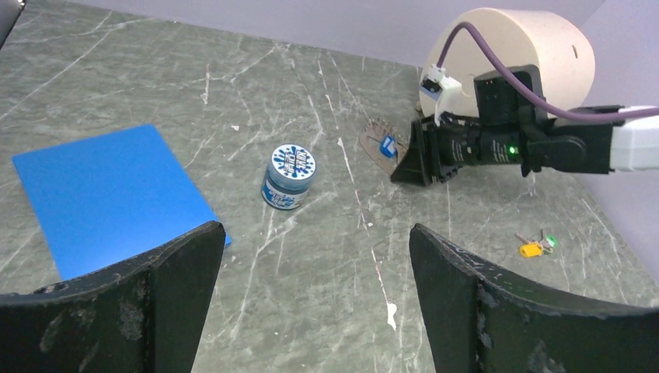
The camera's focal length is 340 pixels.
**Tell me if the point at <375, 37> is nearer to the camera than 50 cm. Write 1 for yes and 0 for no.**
0

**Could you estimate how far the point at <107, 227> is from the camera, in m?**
That's 0.374 m.

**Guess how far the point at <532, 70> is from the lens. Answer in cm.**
Estimated at 37.3 cm.

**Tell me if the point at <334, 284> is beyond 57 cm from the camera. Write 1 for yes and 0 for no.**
0

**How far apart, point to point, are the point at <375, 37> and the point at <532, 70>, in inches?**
I'd say 17.8 in.

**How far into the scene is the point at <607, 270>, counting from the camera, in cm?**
About 61.9 cm.

